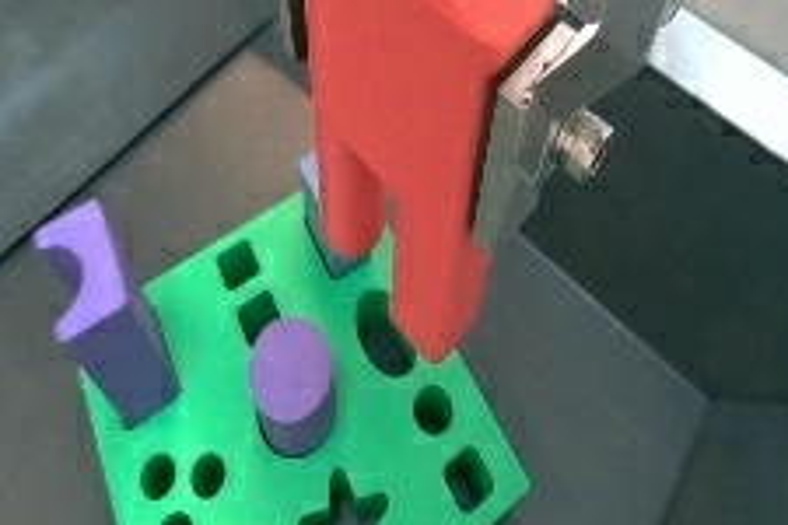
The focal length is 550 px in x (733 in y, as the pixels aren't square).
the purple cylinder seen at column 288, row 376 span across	0.047 m
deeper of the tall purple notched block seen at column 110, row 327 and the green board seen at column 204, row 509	the green board
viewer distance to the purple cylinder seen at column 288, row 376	0.319 m
